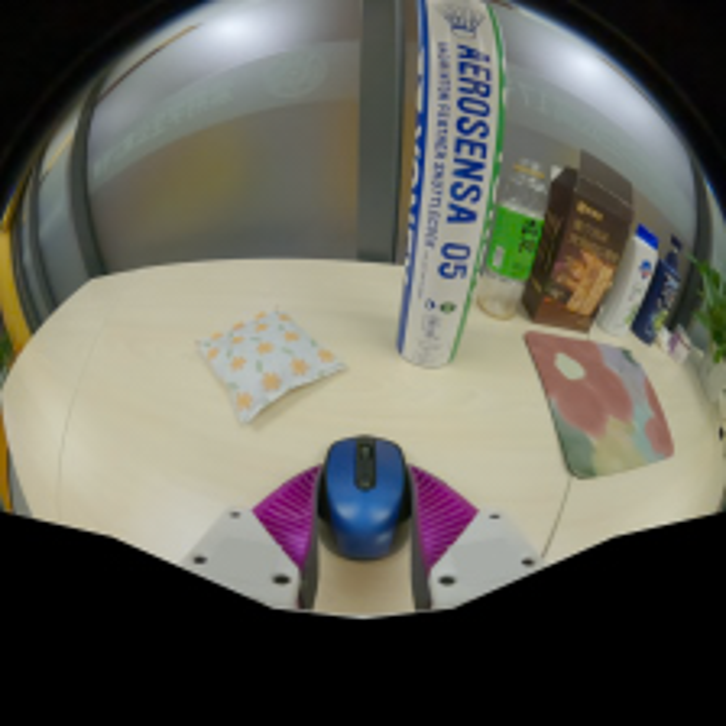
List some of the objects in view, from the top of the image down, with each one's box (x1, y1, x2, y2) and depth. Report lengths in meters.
- clear plastic bottle: [476, 159, 548, 321], 0.251 m
- floral fabric pouch: [198, 311, 344, 421], 0.243 m

